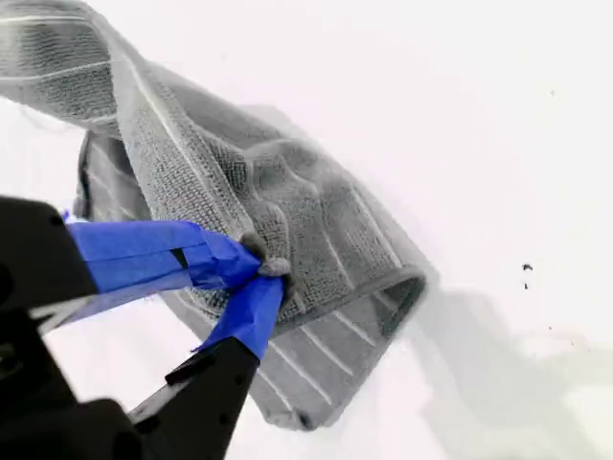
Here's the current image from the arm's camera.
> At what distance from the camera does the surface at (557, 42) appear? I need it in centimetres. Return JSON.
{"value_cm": 17.0}
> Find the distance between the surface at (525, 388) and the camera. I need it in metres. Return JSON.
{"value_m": 0.192}
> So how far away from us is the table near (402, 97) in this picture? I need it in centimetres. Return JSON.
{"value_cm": 20.4}
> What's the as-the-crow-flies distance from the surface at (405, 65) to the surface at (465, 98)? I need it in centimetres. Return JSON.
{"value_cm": 3.2}
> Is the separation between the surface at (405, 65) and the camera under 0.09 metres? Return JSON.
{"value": false}
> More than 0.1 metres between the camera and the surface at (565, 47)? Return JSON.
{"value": true}
